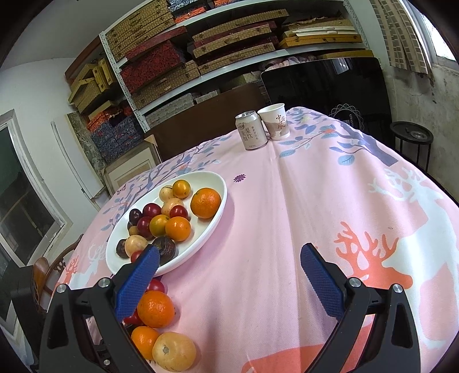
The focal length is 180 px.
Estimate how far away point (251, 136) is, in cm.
41.4
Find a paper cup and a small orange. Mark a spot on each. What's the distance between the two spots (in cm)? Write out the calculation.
Paper cup: pixel (273, 115), depth ≈ 38.2 cm
Small orange: pixel (206, 201), depth ≈ 24.8 cm
Gap in the image plane ≈ 24.0 cm
Depth gap = 38.2 − 24.8 = 13.4 cm
Straight-line distance = √(gap in the image plane² + depth gap²) = √(24.0² + 13.4²) = 27.5 cm
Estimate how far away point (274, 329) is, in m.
0.114
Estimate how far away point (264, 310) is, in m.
0.133
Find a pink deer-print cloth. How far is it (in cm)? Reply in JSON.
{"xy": [329, 187], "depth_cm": 21.2}
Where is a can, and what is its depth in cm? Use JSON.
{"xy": [252, 134], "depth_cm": 41.1}
